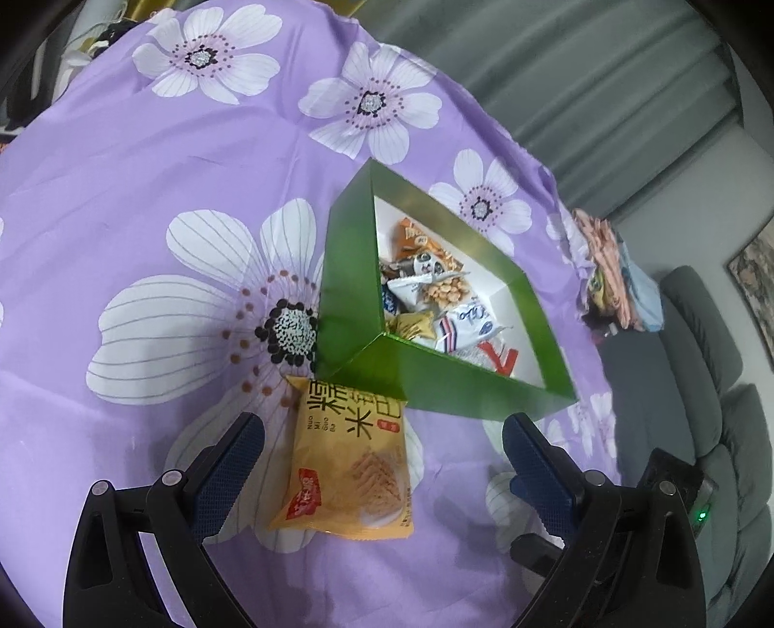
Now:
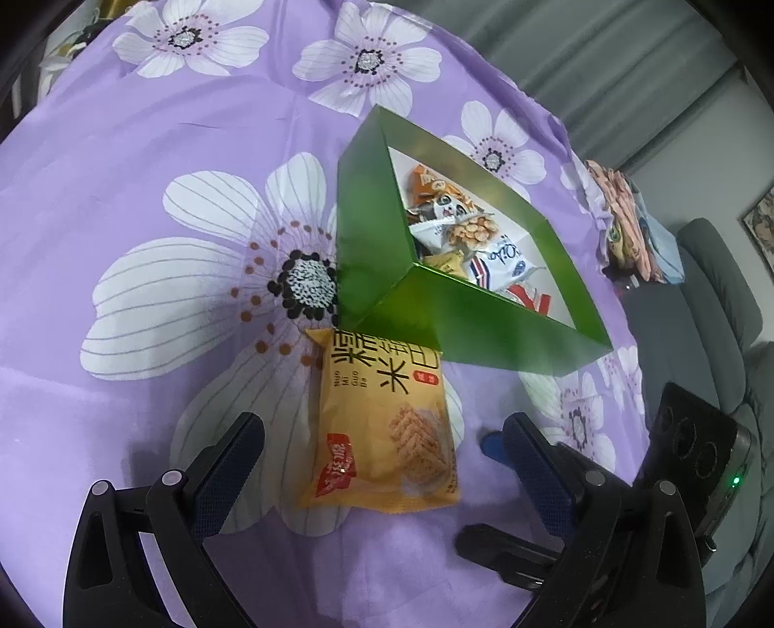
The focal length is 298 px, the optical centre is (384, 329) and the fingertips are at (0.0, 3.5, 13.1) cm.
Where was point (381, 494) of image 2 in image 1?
[342, 522]
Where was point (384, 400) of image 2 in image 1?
[349, 444]
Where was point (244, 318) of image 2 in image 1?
[233, 359]
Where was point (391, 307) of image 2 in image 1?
[361, 365]
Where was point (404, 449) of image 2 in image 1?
[364, 487]
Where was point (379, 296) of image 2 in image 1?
[352, 353]
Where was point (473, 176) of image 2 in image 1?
[457, 230]
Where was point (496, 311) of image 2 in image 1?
[458, 372]
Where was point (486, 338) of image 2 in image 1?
[449, 392]
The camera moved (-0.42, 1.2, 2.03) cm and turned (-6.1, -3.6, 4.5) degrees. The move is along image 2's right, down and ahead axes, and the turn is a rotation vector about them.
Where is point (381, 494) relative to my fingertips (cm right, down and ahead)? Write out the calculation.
In image 1: (342, 522)
Lens distortion: too large to triangulate
Depth by eye ≈ 11.2 cm
Right of the camera ≈ -0.1 cm
Down from the camera ≈ 7.0 cm
From the fingertips = (right, down, depth) − fingertips = (-0.1, 7.0, 11.2) − (0.0, 3.5, 13.1) = (-0.1, 3.5, -1.9) cm
Between the fingers? no
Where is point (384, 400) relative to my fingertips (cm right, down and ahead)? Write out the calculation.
In image 1: (349, 444)
Lens distortion: too large to triangulate
Depth by eye ≈ 12.1 cm
Right of the camera = (x − centre x) × depth / focal length = (384 − 384) × 12.1 / 298 = 0.0 cm
Down from the camera = (y − centre y) × depth / focal length = (400 − 329) × 12.1 / 298 = 2.9 cm
From the fingertips = (right, down, depth) − fingertips = (0.0, 2.9, 12.1) − (0.0, 3.5, 13.1) = (0.0, -0.6, -1.0) cm
Between the fingers? yes
